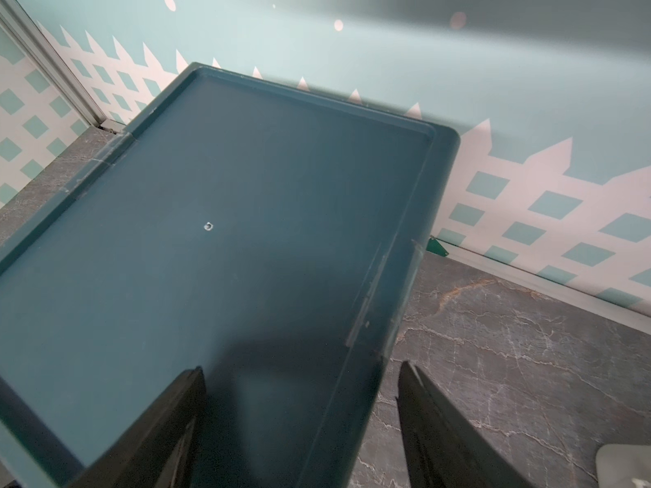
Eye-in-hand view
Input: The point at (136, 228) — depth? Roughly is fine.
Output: approximately 0.13 m
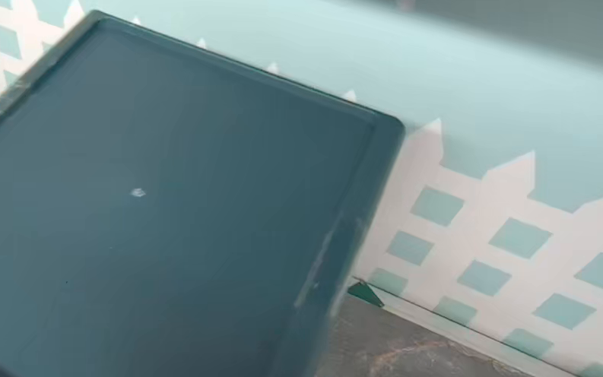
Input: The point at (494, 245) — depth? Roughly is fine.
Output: approximately 0.46 m
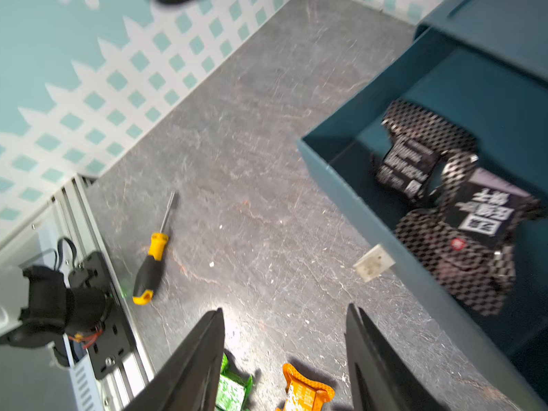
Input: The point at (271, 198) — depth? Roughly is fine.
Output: approximately 0.39 m
